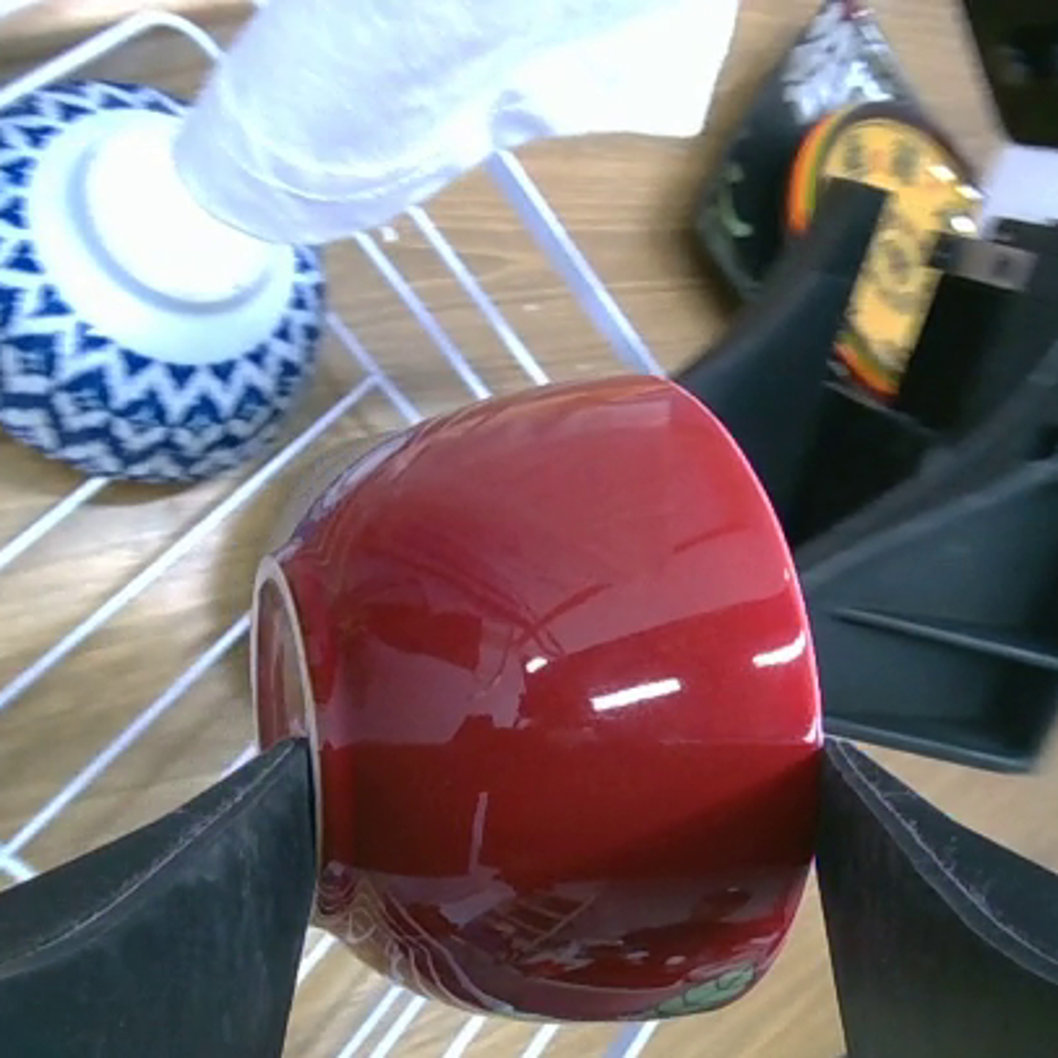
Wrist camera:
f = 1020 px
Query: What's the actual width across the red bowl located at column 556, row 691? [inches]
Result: 3.0 in.
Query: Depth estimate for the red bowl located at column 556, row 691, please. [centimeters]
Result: 13.2 cm.
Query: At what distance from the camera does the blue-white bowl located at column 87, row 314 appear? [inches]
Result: 10.2 in.
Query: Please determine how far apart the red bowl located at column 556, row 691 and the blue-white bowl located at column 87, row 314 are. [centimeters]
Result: 20.2 cm.
